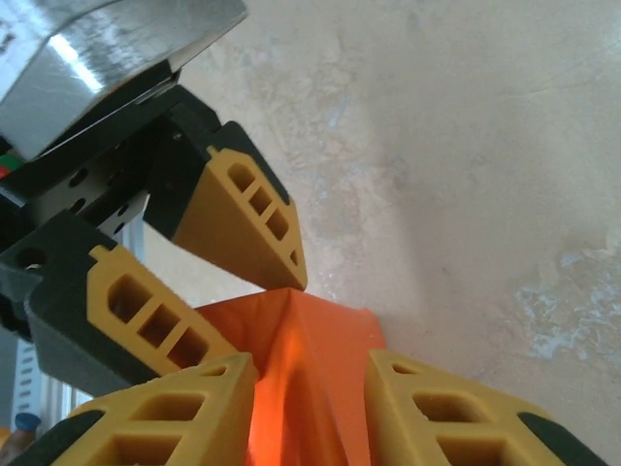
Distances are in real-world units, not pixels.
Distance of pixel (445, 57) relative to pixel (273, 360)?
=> About 10.8 inches
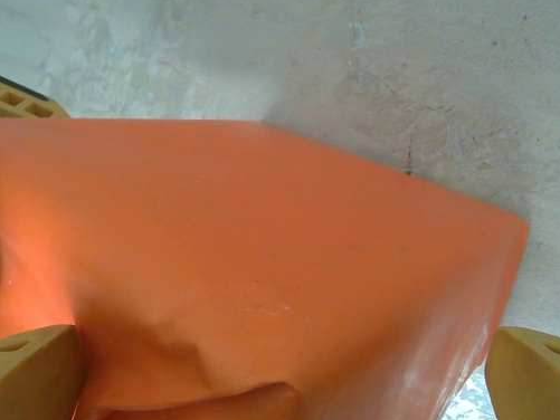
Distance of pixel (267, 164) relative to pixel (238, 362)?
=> About 4.0 inches
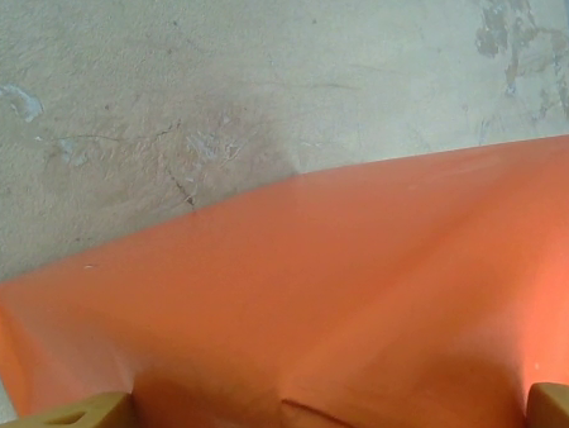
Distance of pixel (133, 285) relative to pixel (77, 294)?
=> About 0.6 inches
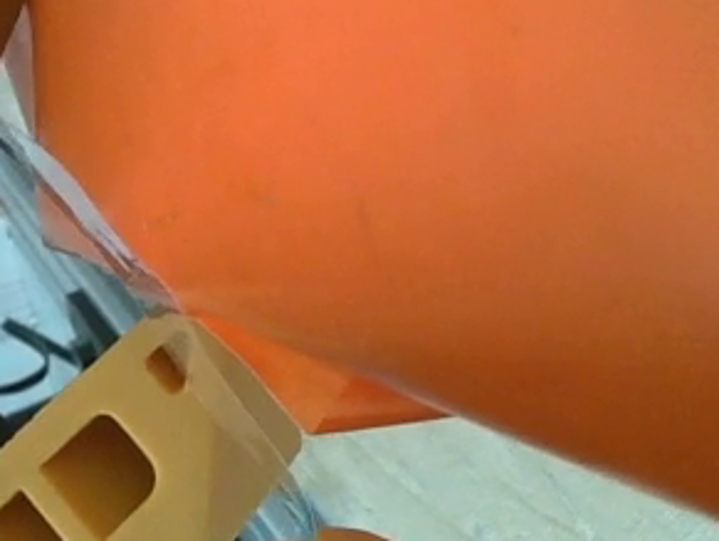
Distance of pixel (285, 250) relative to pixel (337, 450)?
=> About 9.0 inches
